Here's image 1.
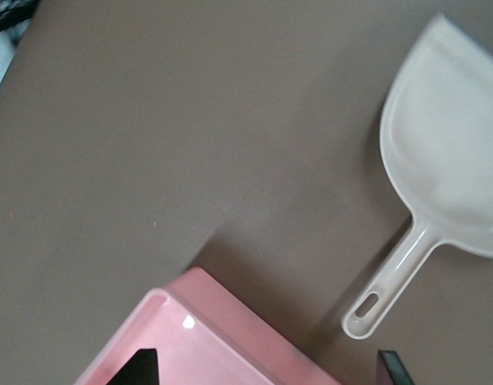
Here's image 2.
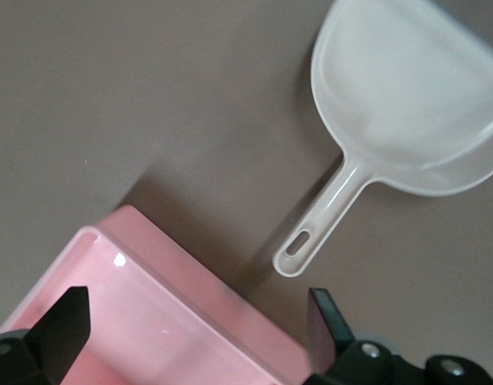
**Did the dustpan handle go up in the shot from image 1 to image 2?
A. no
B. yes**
B

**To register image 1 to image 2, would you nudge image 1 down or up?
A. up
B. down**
A

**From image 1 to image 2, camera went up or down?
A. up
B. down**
B

